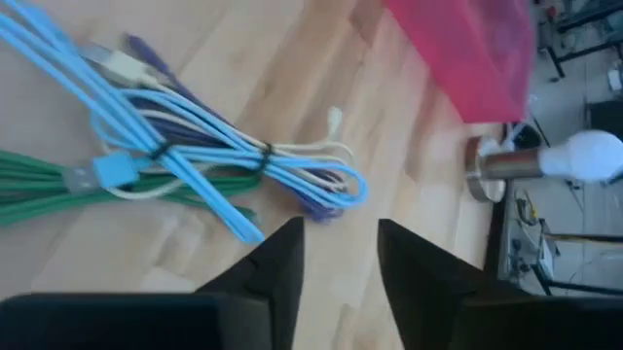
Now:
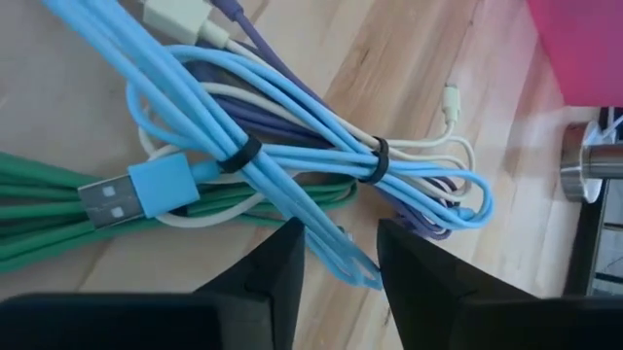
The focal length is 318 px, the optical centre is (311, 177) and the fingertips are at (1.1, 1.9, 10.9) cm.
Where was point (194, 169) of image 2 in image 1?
[136, 162]
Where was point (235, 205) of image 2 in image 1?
[165, 186]
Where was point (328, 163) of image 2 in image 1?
[225, 158]
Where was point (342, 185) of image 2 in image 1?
[248, 176]
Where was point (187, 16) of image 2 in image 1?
[128, 71]
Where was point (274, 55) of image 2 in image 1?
[189, 93]
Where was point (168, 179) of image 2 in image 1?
[118, 167]
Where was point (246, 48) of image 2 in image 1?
[170, 88]
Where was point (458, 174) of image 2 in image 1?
[333, 167]
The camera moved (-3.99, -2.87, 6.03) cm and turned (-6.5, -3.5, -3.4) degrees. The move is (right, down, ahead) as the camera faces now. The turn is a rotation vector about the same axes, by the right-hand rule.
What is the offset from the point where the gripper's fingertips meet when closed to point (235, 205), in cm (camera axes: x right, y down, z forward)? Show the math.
In image 1: (165, 186)
Lens distortion: small
Without the rotation = (165, 186) rotated by (6.5, 3.5, 3.4) degrees = (188, 142)
Disparity in y = 142 − 205 = -63 px
Pixels from centre = 142 − 177 = -35 px
Depth = (focal length × move down − pixels from centre × move ahead) / disparity = (318 × (-2.87) − (-35) × 6.03) / (-63) = (-912.66 − (-211.05)) / (-63) = -701.61 / (-63) = 11.1 cm
Right of the camera = (x − centre x) × depth / focal length = (235 − 311) × 11.1 / 318 = -2.7 cm
Down from the camera = (y − centre y) × depth / focal length = (205 − 177) × 11.1 / 318 = 1.0 cm
From the fingertips = (right, down, depth) − fingertips = (-2.7, 1.0, 11.1) − (1.1, 1.9, 10.9) = (-3.8, -0.9, 0.2) cm
Between the fingers? maybe
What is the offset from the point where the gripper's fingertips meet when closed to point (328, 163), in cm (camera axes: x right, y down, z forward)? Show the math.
In image 1: (225, 158)
Lens distortion: small
Without the rotation = (225, 158) rotated by (6.5, 3.5, 3.4) degrees = (247, 117)
Disparity in x = 247 − 328 = -81 px
Pixels from centre = 247 − 311 = -64 px
Depth = (focal length × move right − pixels from centre × move ahead) / disparity = (318 × (-3.99) − (-64) × 6.03) / (-81) = (-1268.82 − (-385.92)) / (-81) = -882.9 / (-81) = 10.9 cm
Right of the camera = (x − centre x) × depth / focal length = (328 − 311) × 10.9 / 318 = 0.6 cm
Down from the camera = (y − centre y) × depth / focal length = (163 − 177) × 10.9 / 318 = -0.5 cm
From the fingertips = (right, down, depth) − fingertips = (0.6, -0.5, 10.9) − (1.1, 1.9, 10.9) = (-0.5, -2.4, 0.0) cm
Between the fingers? no
